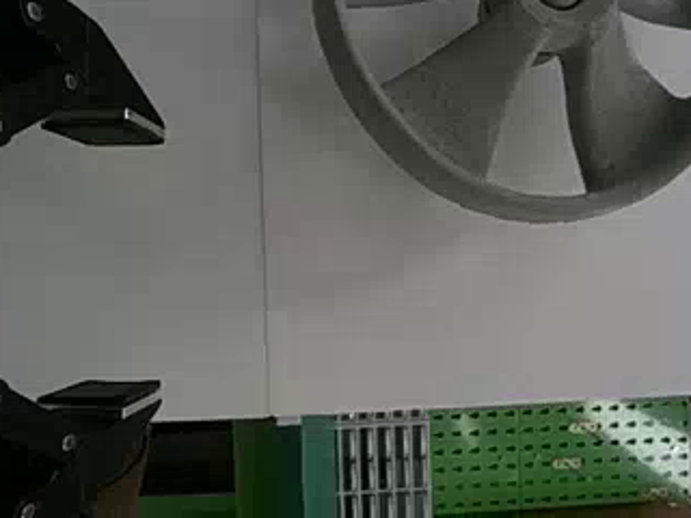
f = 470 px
Compute the depth of the spot at [340, 445] in camera coordinates. No need to be exact.

Estimated at 110 cm.

How far away from the viewer does the spot at [664, 324] sit? No need to be exact.

The camera is 38 cm from the spot at [664, 324].

What distance separates the spot at [655, 318] from the camera? No need to be exact.

Roughly 38 cm from the viewpoint.

For this image, is the spot at [346, 167] less than 60 cm away from the camera?

yes

